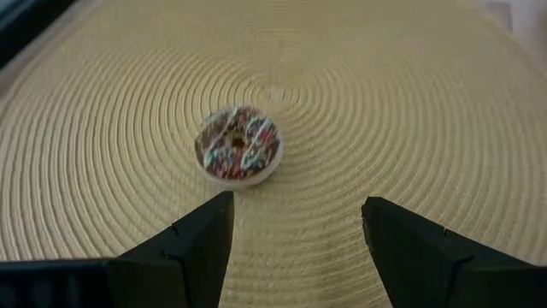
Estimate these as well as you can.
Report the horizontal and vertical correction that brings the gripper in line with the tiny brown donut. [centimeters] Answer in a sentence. Lining the jaws up with the tiny brown donut requires a translation of 3.1 cm left and 1.3 cm up.
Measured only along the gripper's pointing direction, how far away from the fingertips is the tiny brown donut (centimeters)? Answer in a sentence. Depth-wise, along the approach, the tiny brown donut lies in front of the fingers by 4.6 cm.
